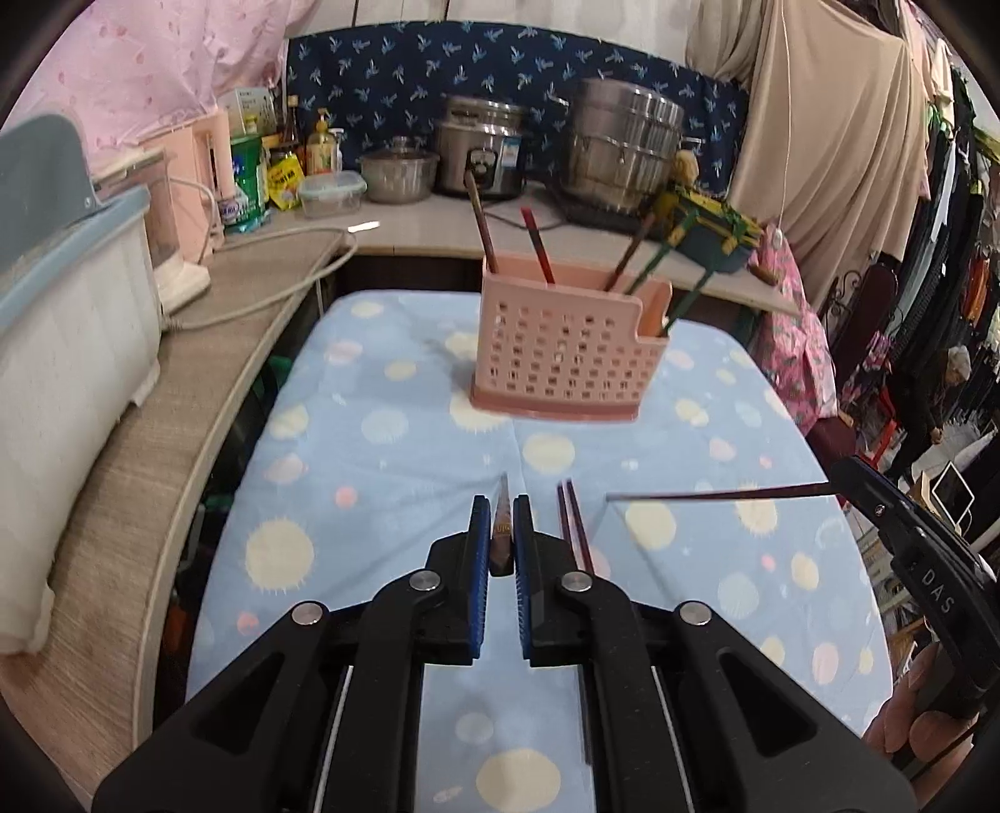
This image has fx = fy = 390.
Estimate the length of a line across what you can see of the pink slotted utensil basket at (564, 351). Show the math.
Physical span ≈ 15.9 cm
Opposite edges: (563, 420), (580, 265)
Apparent span = sqrt((580 - 563)^2 + (420 - 265)^2) = 156 px
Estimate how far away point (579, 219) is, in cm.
80.0
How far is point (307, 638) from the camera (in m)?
0.057
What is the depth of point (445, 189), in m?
0.828
